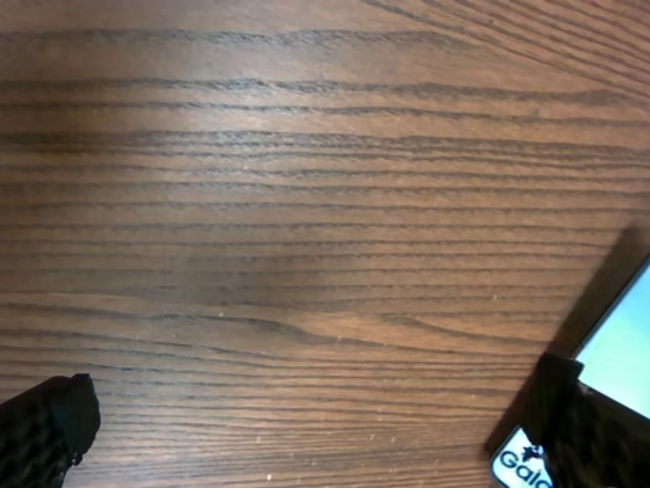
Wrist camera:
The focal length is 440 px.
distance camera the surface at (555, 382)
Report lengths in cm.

About 9.2 centimetres.

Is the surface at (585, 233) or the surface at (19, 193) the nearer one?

The surface at (19, 193).

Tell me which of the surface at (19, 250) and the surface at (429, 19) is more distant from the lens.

The surface at (429, 19).

